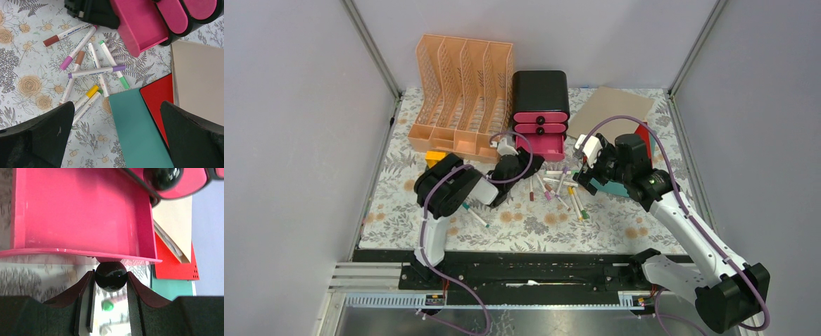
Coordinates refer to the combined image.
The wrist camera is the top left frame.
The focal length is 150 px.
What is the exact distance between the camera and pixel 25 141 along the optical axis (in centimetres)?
7.3

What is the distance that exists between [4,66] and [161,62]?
0.344m

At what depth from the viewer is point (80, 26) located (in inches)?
12.99

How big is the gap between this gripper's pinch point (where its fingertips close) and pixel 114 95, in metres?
0.193

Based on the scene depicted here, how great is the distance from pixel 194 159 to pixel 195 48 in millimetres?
407

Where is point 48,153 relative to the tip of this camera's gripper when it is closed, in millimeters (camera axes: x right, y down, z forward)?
(-45, 24, -54)

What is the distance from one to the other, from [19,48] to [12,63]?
0.033m

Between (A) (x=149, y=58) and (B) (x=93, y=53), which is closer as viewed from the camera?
(B) (x=93, y=53)

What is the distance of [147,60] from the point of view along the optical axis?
14.79 inches

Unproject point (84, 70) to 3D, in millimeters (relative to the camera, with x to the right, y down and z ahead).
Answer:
(-55, -27, 312)

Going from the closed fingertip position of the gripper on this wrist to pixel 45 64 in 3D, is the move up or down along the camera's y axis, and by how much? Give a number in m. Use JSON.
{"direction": "up", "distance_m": 0.059}

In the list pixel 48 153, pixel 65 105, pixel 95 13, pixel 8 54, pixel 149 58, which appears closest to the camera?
pixel 48 153

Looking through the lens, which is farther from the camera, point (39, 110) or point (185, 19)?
point (39, 110)

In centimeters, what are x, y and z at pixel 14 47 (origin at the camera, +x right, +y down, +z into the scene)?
(-18.9, -7.1, 30.0)

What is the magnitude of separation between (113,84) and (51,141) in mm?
253

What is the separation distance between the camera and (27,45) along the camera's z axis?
307mm

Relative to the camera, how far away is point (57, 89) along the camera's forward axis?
314mm

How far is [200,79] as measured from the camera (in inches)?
15.05

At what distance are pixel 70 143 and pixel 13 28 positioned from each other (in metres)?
0.255

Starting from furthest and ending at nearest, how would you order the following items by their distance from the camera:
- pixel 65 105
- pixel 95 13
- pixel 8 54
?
pixel 8 54
pixel 95 13
pixel 65 105

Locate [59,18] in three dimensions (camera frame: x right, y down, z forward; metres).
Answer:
(-0.112, -0.141, 0.329)

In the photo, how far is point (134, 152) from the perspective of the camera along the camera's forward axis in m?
0.336

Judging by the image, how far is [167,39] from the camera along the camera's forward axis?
346 mm

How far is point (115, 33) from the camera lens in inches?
14.15

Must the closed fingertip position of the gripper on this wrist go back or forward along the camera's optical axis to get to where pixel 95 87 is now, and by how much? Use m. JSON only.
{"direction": "forward", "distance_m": 0.176}

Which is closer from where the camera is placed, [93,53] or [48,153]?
[48,153]

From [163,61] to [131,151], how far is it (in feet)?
0.768
